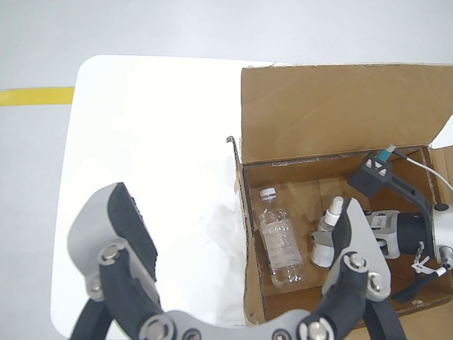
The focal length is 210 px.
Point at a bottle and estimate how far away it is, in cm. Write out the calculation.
Position in the image: (276, 227)
Edge pixels: (267, 188), (290, 282)
Apparent size = √((290 - 267)² + (282 - 188)²) = 97 px
Actual size ≈ 17.5 cm
Distance = focal length · actual size / apparent size = 210 · 17.5 / 97 = 37.9 cm
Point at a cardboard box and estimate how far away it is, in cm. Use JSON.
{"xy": [309, 122], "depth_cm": 26.0}
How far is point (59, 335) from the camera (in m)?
0.879
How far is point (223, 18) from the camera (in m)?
1.239
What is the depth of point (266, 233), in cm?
39.1
